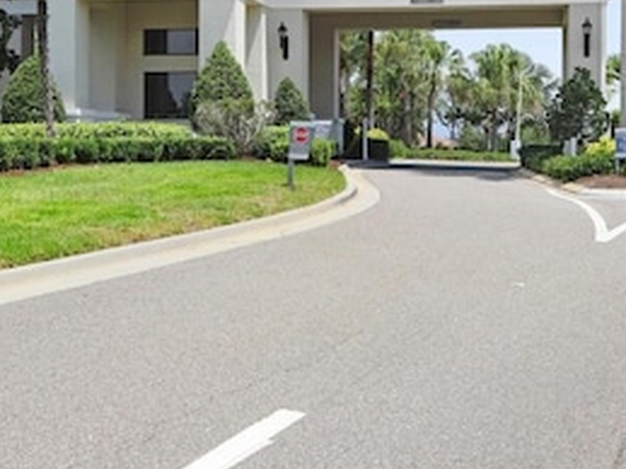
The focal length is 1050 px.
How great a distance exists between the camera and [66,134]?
89.6 feet

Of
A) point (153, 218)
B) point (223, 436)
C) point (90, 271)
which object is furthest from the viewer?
point (153, 218)

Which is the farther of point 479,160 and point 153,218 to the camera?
point 479,160

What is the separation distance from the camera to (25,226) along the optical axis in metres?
12.5

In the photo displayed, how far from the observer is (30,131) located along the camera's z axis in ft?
91.7

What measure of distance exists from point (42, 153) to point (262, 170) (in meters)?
4.55

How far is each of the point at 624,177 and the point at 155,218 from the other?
13916mm

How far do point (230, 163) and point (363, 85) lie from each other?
46507mm

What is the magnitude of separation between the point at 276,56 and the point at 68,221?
922 inches

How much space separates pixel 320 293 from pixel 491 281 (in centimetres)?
185

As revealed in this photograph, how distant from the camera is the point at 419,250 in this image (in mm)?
12544

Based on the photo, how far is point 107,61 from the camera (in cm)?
3740

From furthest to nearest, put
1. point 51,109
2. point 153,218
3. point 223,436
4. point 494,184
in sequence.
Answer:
point 51,109, point 494,184, point 153,218, point 223,436

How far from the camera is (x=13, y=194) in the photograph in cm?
1632

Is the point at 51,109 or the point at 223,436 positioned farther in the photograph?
the point at 51,109

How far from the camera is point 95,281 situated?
401 inches

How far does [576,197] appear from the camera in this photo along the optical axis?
21338 mm

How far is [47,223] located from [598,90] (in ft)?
71.2

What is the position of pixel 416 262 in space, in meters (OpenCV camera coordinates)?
(1.14, 0.29, 11.58)

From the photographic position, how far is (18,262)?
10.5m

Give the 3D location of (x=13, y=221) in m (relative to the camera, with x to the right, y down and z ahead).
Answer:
(-3.69, -0.18, 13.00)

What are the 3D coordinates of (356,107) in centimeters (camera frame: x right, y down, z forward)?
(290, -847, 6940)
